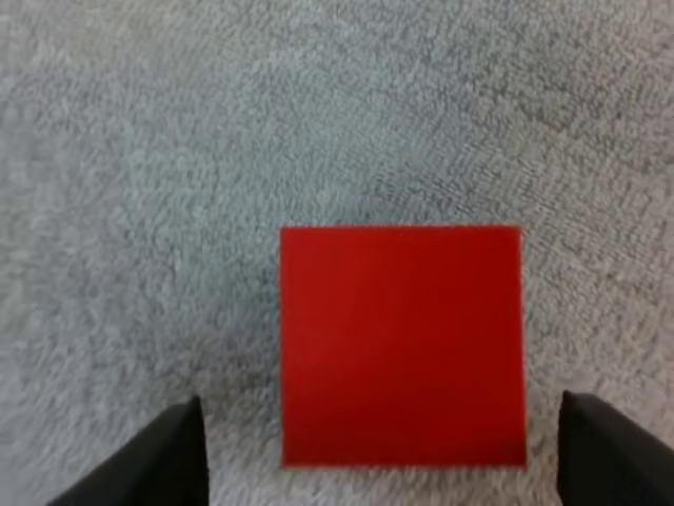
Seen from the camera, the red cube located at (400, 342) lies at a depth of 4.0 in.
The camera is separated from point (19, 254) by 7.1 in.
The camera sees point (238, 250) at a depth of 7.1 in.
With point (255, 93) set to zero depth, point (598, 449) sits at -3.5 in.
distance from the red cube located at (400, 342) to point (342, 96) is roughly 4.0 in
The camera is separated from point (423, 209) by 7.1 in.
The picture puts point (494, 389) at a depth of 4.0 in.
